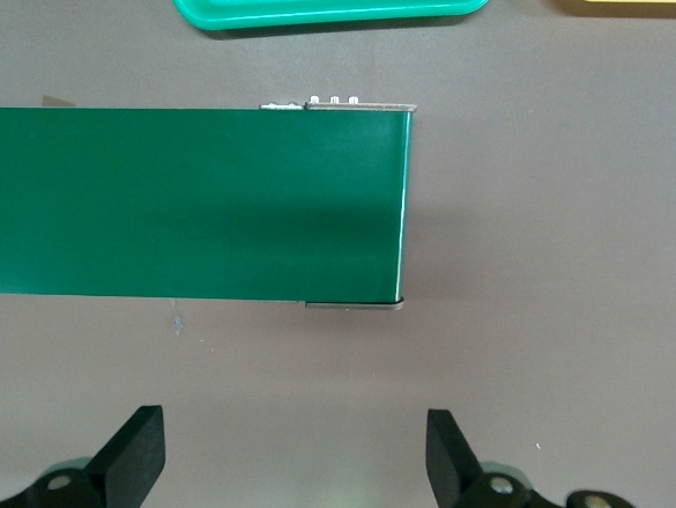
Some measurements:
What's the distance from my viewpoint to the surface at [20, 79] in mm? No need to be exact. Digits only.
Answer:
384
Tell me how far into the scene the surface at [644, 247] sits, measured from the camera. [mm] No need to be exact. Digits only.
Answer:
423
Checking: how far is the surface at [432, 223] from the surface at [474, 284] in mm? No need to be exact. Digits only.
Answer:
74
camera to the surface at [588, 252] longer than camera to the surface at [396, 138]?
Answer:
Yes
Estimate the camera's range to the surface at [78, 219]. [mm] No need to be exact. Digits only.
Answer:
345
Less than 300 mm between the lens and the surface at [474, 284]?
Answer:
No
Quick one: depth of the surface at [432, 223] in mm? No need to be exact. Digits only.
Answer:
418
